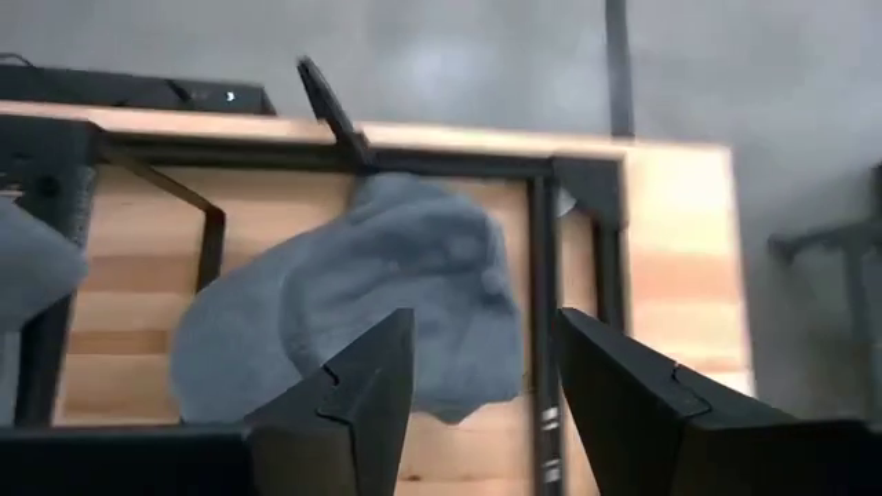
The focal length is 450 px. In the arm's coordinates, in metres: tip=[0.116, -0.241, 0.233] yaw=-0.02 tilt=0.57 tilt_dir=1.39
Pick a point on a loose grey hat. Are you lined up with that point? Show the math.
Loose grey hat: pixel (367, 310)
Spot straight below the gripper: (435, 334)
Error right in the picture ≈ -0.044 m
Error up in the picture ≈ 0.016 m
Picture right, in the arm's axes = (cos(yaw), sin(yaw)) = (cos(-0.02), sin(-0.02)) = (1.000, -0.020)
Picture up, in the arm's axes = (-sin(yaw), cos(yaw)) = (0.020, 1.000)
Move = error right × picture right + error up × picture up = -0.044 × (1.000, -0.020) + 0.016 × (0.020, 1.000) = (-0.044, 0.017) m
Target = tip + move = (0.116, -0.241) + (-0.044, 0.017) = (0.072, -0.224) m
Length of the move = √((-0.044)² + 0.017²) = 0.047 m
Lined up (within 0.02 m)? 0.047 ≥ 0.02, so no
